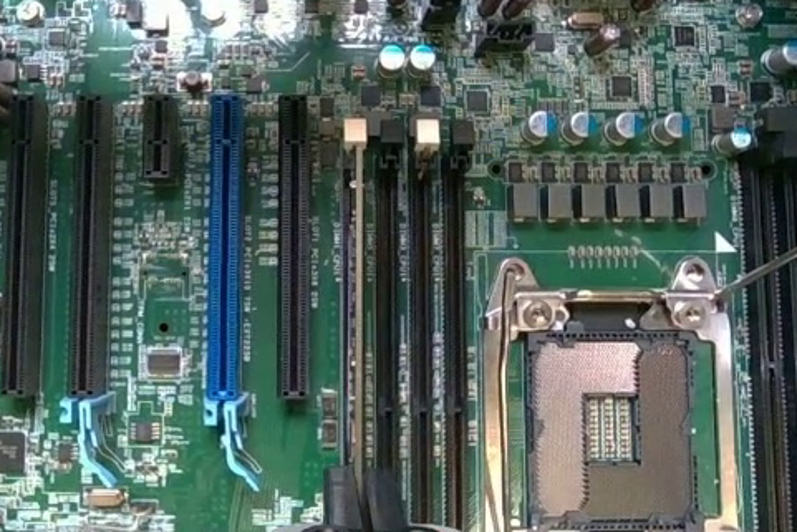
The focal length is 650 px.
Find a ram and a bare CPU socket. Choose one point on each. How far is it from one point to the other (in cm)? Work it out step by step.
Ram: at (355, 289), depth ~ 19.7 cm
Bare CPU socket: at (608, 426), depth ~ 19.5 cm
Gap in the image plane ~ 8.7 cm
Depth gap = 19.7 - 19.5 = 0.2 cm
Straight-line distance = sqrt(gap in the image plane**2 + depth gap**2) = sqrt(8.7**2 + 0.2**2) = 8.7 cm
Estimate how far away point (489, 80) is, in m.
0.206
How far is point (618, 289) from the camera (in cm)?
19.9
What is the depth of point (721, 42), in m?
0.207
